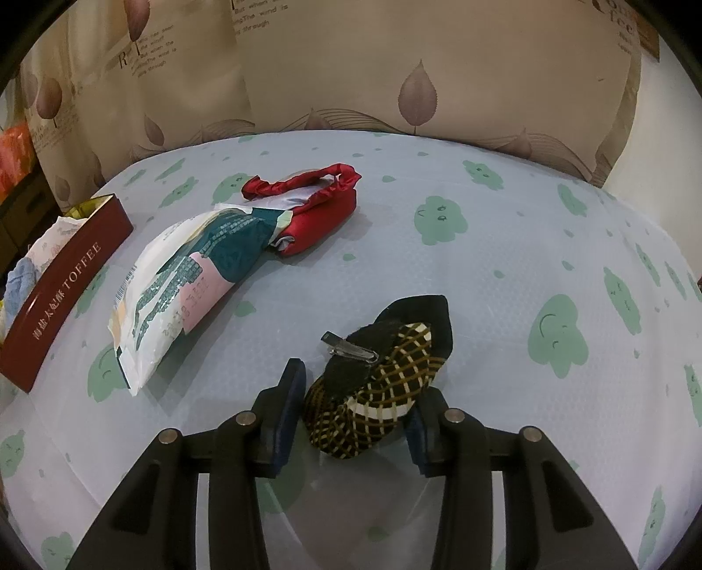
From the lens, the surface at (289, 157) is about 29.6 cm away.
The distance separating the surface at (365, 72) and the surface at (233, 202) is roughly 23.9 cm.
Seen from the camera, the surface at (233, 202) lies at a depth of 23.3 cm.
